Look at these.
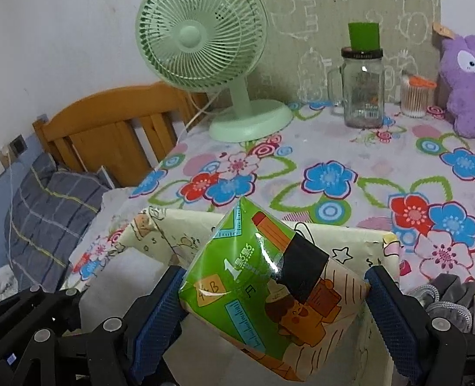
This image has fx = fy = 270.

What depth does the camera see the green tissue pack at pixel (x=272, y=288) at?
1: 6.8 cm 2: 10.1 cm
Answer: 2: 10.1 cm
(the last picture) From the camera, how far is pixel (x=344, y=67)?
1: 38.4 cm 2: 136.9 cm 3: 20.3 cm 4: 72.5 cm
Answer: 1: 38.4 cm
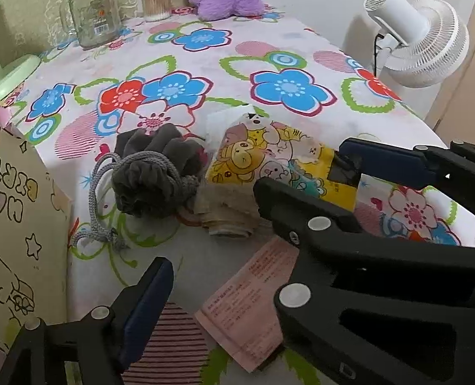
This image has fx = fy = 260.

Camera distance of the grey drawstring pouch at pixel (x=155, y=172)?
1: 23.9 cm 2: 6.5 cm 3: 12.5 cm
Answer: 3: 12.5 cm
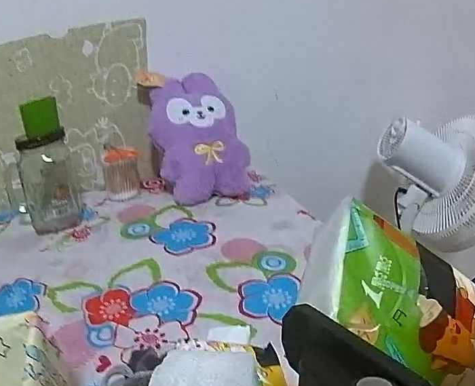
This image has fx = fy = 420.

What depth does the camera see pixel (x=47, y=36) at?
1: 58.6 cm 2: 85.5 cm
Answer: 1: 58.6 cm
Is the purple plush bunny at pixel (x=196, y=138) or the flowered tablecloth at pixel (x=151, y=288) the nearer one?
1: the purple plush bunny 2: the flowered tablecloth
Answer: 2: the flowered tablecloth
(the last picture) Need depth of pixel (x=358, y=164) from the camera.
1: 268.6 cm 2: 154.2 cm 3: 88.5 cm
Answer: 3: 88.5 cm
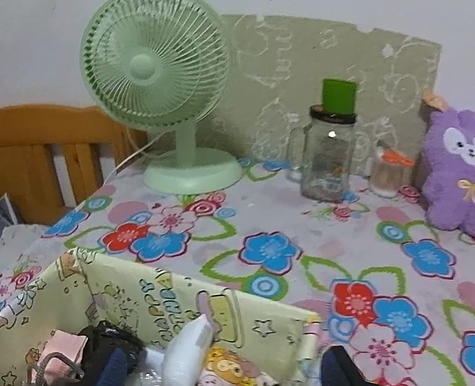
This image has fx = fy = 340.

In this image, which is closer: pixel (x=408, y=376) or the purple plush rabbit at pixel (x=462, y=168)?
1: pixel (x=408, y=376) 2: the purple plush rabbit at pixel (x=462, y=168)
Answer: 1: pixel (x=408, y=376)
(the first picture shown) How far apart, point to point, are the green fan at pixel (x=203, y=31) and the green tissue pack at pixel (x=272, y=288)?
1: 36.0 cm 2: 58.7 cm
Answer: 1: 36.0 cm
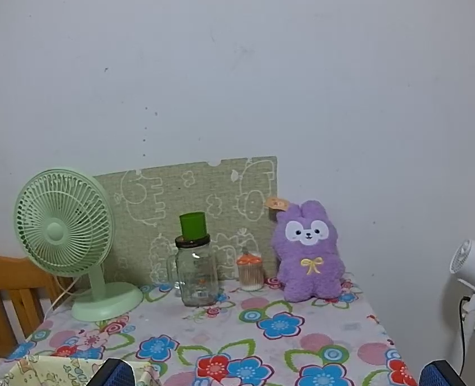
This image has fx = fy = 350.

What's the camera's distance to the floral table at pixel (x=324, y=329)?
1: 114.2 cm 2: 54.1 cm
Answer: 2: 54.1 cm
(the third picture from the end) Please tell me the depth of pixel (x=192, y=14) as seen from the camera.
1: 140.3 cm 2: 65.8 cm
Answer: 2: 65.8 cm
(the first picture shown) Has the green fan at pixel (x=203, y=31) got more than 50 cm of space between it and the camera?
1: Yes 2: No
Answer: 2: No
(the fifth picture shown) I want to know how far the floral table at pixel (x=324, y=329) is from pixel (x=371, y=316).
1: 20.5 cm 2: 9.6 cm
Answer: 2: 9.6 cm
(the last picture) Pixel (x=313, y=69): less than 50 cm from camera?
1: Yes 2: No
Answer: 2: No
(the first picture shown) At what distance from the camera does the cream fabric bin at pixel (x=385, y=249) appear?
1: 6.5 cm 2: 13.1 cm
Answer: 2: 13.1 cm
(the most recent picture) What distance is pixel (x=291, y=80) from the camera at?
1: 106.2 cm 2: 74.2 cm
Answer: 2: 74.2 cm
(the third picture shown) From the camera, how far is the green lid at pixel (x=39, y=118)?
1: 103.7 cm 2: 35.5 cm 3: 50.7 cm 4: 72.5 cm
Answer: 3: 50.7 cm
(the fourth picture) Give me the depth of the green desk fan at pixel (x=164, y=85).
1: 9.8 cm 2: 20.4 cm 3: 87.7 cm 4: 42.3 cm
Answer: 4: 42.3 cm
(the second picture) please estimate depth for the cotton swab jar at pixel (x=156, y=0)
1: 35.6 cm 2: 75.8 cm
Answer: 1: 35.6 cm
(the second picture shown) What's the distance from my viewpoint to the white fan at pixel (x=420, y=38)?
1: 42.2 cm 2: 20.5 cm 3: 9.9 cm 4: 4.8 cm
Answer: 1: 42.2 cm
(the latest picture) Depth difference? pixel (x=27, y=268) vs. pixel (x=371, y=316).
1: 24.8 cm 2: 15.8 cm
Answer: 1: 24.8 cm
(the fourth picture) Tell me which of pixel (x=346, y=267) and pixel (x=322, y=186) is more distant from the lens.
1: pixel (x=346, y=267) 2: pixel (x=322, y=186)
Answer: 2: pixel (x=322, y=186)
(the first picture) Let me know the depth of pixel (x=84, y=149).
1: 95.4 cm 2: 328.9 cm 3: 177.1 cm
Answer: 1: 95.4 cm
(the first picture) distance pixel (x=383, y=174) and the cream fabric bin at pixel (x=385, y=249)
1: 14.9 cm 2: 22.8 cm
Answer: 2: 22.8 cm
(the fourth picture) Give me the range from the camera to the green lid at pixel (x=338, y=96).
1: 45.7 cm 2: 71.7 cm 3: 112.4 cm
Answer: 1: 45.7 cm
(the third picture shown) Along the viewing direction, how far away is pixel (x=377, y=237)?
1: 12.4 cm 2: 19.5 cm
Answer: 1: 12.4 cm
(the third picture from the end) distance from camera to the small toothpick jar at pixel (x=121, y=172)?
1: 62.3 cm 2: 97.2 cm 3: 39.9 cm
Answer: 1: 62.3 cm
